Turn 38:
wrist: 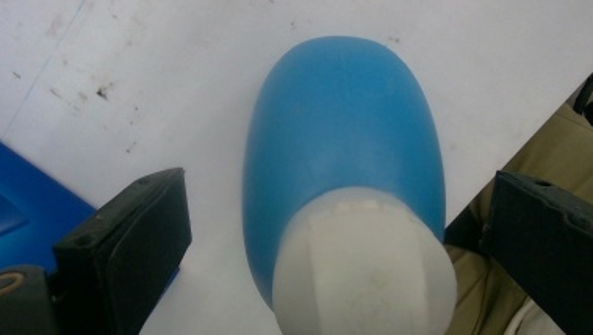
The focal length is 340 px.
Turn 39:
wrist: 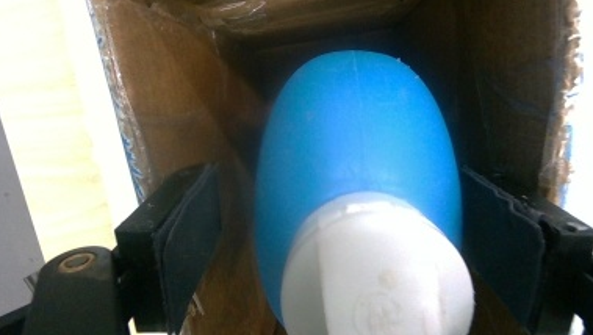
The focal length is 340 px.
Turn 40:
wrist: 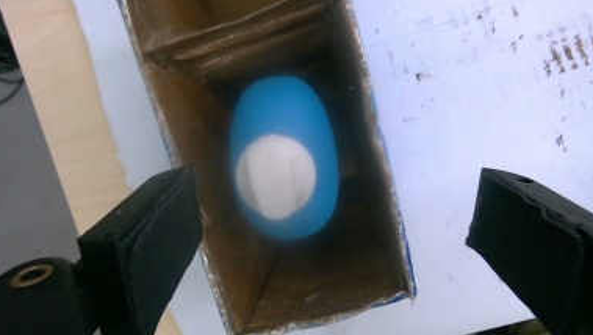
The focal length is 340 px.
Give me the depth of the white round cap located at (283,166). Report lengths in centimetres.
12.9 cm.
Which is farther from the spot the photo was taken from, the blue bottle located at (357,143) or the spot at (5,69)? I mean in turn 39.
The spot at (5,69).
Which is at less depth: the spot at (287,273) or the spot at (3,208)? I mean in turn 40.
The spot at (287,273).
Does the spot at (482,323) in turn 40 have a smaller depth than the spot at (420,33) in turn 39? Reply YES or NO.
NO.
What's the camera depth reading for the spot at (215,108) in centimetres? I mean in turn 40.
23.7 cm.
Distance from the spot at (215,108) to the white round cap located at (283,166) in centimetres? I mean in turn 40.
12.7 cm.
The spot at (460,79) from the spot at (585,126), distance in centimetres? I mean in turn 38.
25.6 cm.
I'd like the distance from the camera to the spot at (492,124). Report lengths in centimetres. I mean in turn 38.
23.7 cm.
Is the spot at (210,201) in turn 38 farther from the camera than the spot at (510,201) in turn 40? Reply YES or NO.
YES.
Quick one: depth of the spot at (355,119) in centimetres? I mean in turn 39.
7.2 cm.
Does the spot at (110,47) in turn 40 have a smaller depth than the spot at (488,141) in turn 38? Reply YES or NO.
NO.
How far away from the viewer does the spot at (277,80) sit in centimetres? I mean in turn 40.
17.1 cm.
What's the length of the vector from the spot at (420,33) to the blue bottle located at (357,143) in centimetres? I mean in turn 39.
10.8 cm.
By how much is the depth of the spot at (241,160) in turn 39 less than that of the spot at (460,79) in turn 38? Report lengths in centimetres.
7.3 cm.
